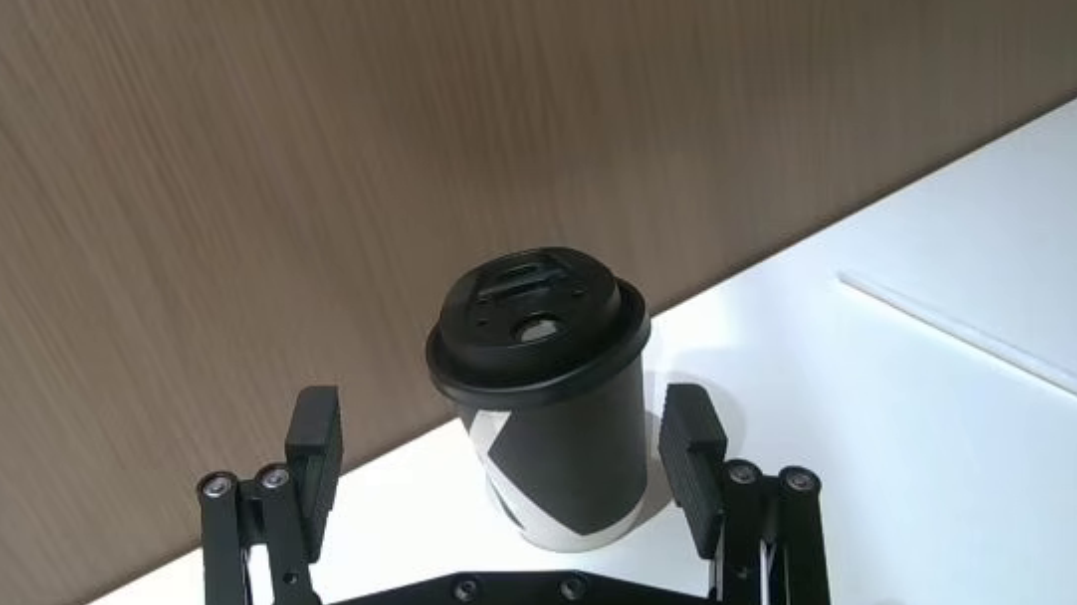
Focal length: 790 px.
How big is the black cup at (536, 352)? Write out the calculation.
True size ≈ 12.3 cm
Opposite edges: (534, 542), (538, 249)
Size in the image = √((538 − 534)² + (542 − 249)²) = 293 px
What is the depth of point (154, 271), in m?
0.345
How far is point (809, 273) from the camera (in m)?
0.467
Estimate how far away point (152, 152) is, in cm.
33.1
